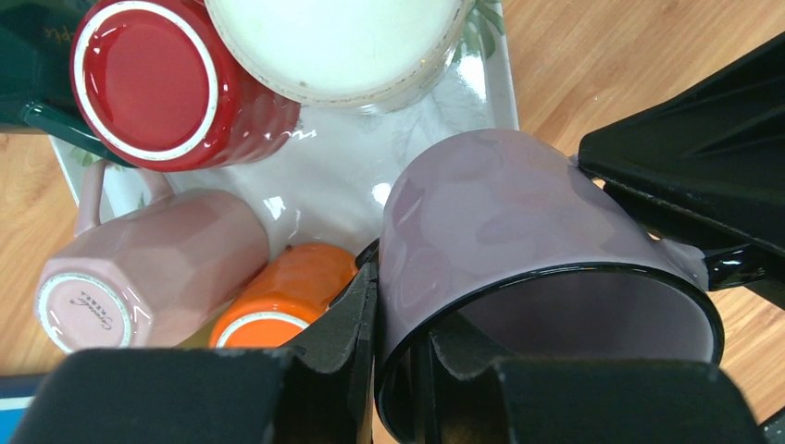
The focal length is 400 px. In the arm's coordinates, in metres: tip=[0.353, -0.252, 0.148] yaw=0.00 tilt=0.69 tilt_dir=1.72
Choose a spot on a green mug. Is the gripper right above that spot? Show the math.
Green mug: at (39, 22)
Going straight down, the gripper lands at: (419, 212)
Gap right in the picture ≈ -0.177 m
Gap up in the picture ≈ 0.101 m
Picture right, in the arm's axes = (cos(yaw), sin(yaw)) = (cos(0.00), sin(0.00)) = (1.000, 0.000)
Picture up, in the arm's axes = (-sin(yaw), cos(yaw)) = (0.000, 1.000)
Move = gap right × picture right + gap up × picture up = -0.177 × (1.000, 0.000) + 0.101 × (0.000, 1.000) = (-0.177, 0.101) m
Target = tip + move = (0.353, -0.252) + (-0.177, 0.101) = (0.176, -0.151) m
Distance to move = √((-0.177)² + 0.101²) = 0.204 m
Lined up (within 0.02 m)? 0.204 ≥ 0.02, so no
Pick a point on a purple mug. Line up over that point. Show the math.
Purple mug: at (514, 249)
Going straight down, the gripper lands at: (419, 212)
Gap right in the picture ≈ 0.033 m
Gap up in the picture ≈ 0.025 m (measured parallel to the ground, though from here the point appears below the landing spot)
Picture right, in the arm's axes = (cos(yaw), sin(yaw)) = (cos(0.00), sin(0.00)) = (1.000, 0.000)
Picture up, in the arm's axes = (-sin(yaw), cos(yaw)) = (0.000, 1.000)
Move = gap right × picture right + gap up × picture up = 0.033 × (1.000, 0.000) + 0.025 × (0.000, 1.000) = (0.033, 0.025) m
Target = tip + move = (0.353, -0.252) + (0.033, 0.025) = (0.386, -0.227) m
Distance to move = √(0.033² + 0.025²) = 0.041 m
Lined up to begin with (within 0.02 m)? 0.041 ≥ 0.02, so no
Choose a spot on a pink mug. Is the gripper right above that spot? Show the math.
Pink mug: at (137, 282)
Going straight down, the gripper lands at: (419, 212)
Gap right in the picture ≈ -0.125 m
Gap up in the picture ≈ -0.018 m
Picture right, in the arm's axes = (cos(yaw), sin(yaw)) = (cos(0.00), sin(0.00)) = (1.000, 0.000)
Picture up, in the arm's axes = (-sin(yaw), cos(yaw)) = (0.000, 1.000)
Move = gap right × picture right + gap up × picture up = -0.125 × (1.000, 0.000) + (-0.018) × (0.000, 1.000) = (-0.125, -0.018) m
Target = tip + move = (0.353, -0.252) + (-0.125, -0.018) = (0.228, -0.270) m
Distance to move = √((-0.125)² + (-0.018)²) = 0.126 m
Lined up (within 0.02 m)? 0.126 ≥ 0.02, so no
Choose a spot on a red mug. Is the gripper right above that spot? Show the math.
Red mug: at (175, 106)
Going straight down, the gripper lands at: (419, 212)
Gap right in the picture ≈ -0.108 m
Gap up in the picture ≈ 0.063 m
Picture right, in the arm's axes = (cos(yaw), sin(yaw)) = (cos(0.00), sin(0.00)) = (1.000, 0.000)
Picture up, in the arm's axes = (-sin(yaw), cos(yaw)) = (0.000, 1.000)
Move = gap right × picture right + gap up × picture up = -0.108 × (1.000, 0.000) + 0.063 × (0.000, 1.000) = (-0.108, 0.063) m
Target = tip + move = (0.353, -0.252) + (-0.108, 0.063) = (0.245, -0.189) m
Distance to move = √((-0.108)² + 0.063²) = 0.125 m
Lined up (within 0.02 m)? 0.125 ≥ 0.02, so no
